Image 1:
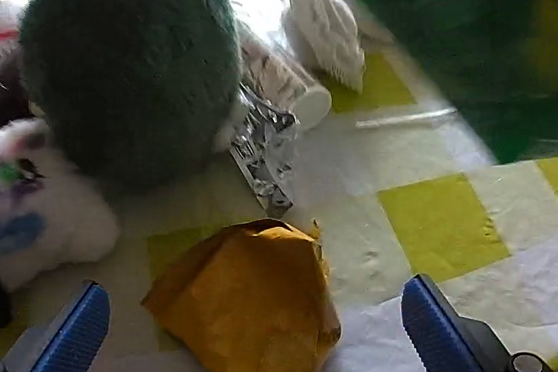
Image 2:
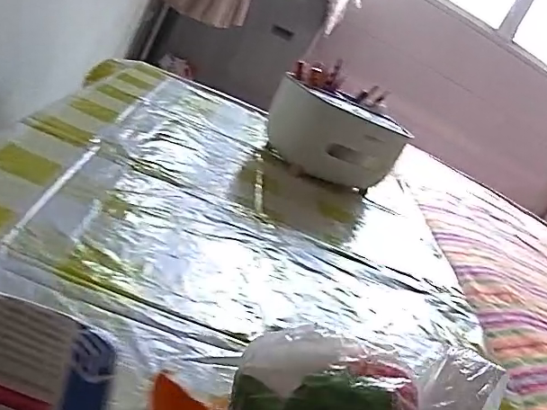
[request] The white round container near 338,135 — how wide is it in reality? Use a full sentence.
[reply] The span of the white round container near 338,135 from edge to edge is 12.3 centimeters.
